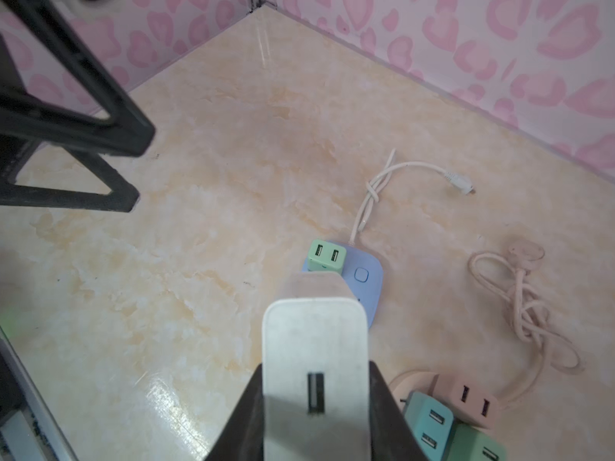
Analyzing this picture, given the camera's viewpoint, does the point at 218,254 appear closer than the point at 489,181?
Yes

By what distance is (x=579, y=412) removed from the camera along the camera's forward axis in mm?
271

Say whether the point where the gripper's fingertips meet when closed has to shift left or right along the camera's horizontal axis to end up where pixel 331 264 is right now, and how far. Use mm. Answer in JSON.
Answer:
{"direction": "right", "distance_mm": 24}

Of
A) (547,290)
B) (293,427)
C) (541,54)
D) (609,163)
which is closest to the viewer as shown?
(293,427)

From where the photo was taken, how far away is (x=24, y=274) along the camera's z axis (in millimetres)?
362

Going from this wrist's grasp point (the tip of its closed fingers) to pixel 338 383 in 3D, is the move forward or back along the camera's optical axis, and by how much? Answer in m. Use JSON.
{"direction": "back", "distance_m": 0.018}

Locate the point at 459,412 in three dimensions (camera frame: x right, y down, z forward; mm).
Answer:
(132, 147, 219)

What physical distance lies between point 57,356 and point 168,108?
0.395 metres

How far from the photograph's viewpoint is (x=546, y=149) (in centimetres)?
42.2

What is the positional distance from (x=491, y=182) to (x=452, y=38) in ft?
0.822

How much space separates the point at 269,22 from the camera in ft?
1.949

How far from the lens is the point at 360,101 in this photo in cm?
48.0

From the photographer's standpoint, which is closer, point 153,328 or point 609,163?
point 153,328

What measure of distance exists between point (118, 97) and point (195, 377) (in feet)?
0.959

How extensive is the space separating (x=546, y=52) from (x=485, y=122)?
109 millimetres

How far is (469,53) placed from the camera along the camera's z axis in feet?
1.446

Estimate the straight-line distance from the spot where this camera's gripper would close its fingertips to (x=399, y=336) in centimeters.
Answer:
25.3

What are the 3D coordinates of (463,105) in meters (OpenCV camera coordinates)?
(0.290, -0.218, 0.473)

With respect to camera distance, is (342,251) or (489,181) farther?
(489,181)

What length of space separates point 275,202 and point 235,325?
6.78 inches

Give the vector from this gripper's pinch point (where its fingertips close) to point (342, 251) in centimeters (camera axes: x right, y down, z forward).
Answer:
(3.7, -2.9, 18.6)

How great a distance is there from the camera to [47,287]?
35.4cm

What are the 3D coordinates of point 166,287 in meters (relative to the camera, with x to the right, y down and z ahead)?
(-0.186, 0.070, 0.348)

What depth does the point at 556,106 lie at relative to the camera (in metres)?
0.407

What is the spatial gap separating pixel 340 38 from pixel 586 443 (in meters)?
0.726

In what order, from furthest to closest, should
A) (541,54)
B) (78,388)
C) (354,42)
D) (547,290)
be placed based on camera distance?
1. (354,42)
2. (541,54)
3. (547,290)
4. (78,388)

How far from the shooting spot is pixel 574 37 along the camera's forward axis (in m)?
0.348
